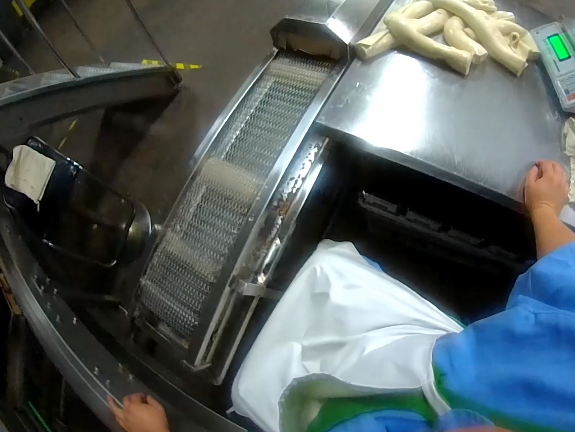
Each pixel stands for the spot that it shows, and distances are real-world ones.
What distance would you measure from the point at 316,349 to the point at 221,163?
0.42 m

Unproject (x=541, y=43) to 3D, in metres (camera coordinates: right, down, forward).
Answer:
(0.651, -0.456, 0.483)

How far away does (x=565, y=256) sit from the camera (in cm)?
23.7

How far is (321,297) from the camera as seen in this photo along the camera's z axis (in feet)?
1.98

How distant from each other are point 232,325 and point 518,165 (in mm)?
675

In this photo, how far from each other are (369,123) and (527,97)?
1.314 ft

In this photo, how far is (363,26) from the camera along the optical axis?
0.59 metres

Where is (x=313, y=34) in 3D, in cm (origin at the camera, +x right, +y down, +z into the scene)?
(4.3, -40.7, 59.4)

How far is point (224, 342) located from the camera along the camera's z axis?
61.1 centimetres

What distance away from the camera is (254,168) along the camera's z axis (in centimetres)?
59.2

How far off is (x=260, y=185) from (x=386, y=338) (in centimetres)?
35.3

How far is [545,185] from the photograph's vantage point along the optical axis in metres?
0.39

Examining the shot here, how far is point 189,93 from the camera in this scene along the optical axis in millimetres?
1745

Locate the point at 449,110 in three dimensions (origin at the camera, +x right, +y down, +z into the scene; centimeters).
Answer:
(32.7, -21.6, 53.0)

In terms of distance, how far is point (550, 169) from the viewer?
0.40m

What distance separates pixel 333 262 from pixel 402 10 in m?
0.63

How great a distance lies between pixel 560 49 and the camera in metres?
0.44

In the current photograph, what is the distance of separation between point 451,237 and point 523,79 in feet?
1.47
